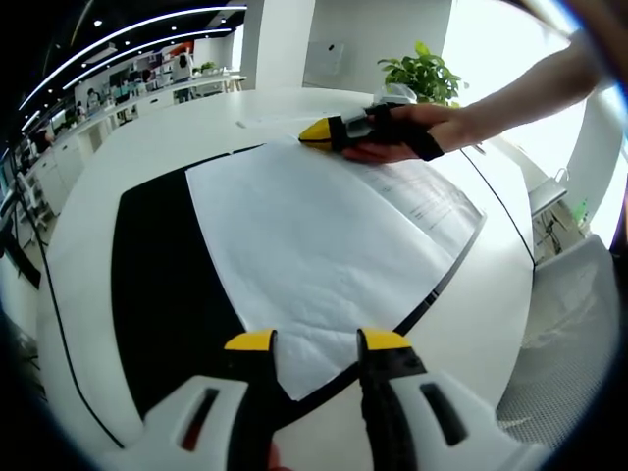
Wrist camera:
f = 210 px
What distance separates the blank page at [314, 236] from the camera in cm? 18.2 cm
What distance is the point at [284, 377] from the camera at in cm? 10.4 cm
For this photo, is the point at [269, 267] or the point at [331, 79] closer to the camera? the point at [269, 267]
Relative to the camera, is the point at [321, 214] farther off than the point at [335, 368]? (Y/N) Y
Guess how far the point at [392, 115] is from the lens. (in cm) 23.3 cm
